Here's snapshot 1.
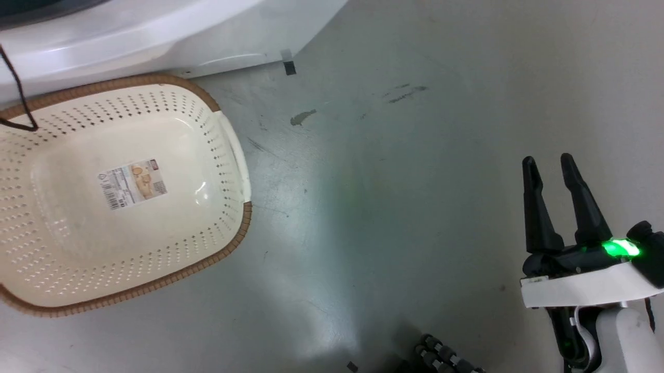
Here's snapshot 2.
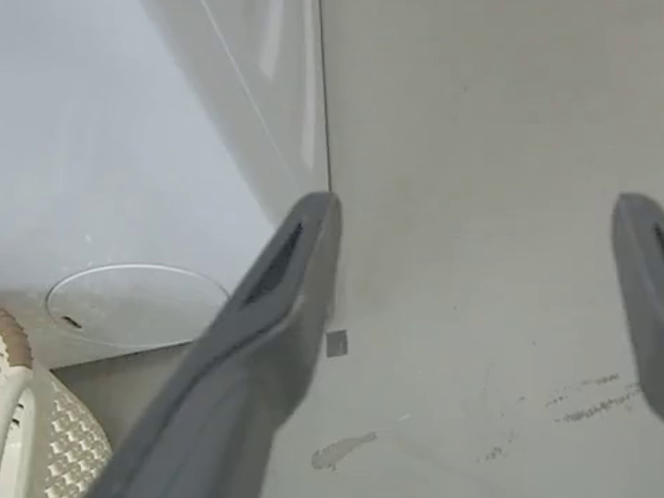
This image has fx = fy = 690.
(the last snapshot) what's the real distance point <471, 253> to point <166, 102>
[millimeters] 299
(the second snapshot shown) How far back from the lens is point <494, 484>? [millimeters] 456
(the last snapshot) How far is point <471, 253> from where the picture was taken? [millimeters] 550
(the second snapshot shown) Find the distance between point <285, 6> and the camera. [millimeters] 566
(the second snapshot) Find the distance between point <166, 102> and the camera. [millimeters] 330
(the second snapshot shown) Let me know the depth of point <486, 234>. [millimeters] 555
